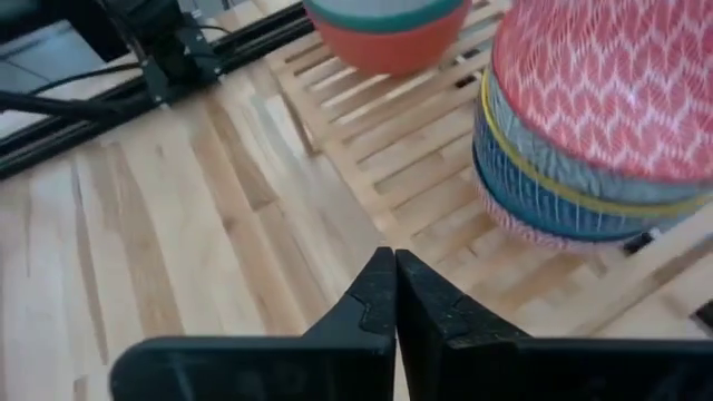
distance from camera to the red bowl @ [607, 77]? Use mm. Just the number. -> 148
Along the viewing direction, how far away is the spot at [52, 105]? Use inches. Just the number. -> 21.1
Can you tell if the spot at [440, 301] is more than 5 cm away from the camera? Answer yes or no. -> Yes
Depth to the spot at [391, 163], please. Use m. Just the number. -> 0.302
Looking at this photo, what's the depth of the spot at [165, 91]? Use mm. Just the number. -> 596
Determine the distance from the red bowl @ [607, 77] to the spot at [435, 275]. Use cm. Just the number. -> 12.7
